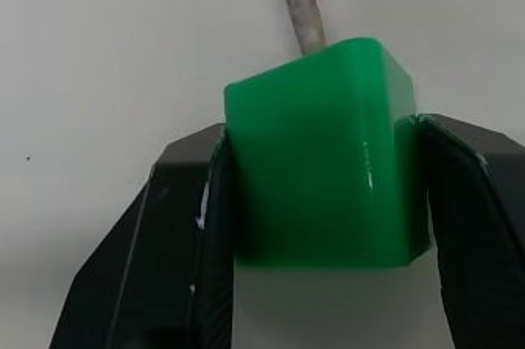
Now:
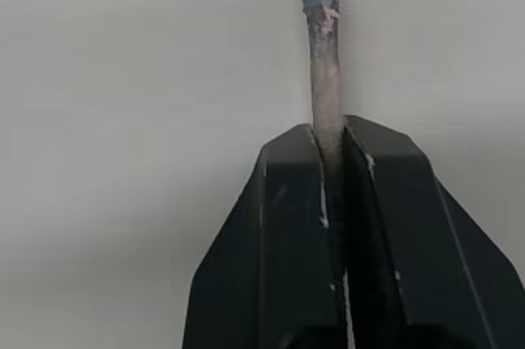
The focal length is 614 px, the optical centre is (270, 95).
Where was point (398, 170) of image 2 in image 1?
on the gripper
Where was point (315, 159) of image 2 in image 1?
on the gripper
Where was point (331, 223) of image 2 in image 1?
on the gripper
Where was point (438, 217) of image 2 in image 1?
on the gripper
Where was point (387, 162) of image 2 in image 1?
on the gripper
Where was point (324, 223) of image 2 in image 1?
on the gripper
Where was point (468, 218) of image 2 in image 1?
on the gripper
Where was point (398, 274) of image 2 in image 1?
on the gripper
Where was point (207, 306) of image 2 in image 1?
on the gripper
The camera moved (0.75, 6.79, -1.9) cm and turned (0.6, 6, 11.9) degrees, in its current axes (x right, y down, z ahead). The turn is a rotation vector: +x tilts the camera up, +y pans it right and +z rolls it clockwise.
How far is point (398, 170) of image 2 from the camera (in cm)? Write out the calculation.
Match in image 1: it moves with the camera, so can't triangulate
Depth by eye ≈ 7.4 cm
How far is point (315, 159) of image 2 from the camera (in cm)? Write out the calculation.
Match in image 1: it moves with the camera, so can't triangulate
Depth by eye ≈ 7.6 cm
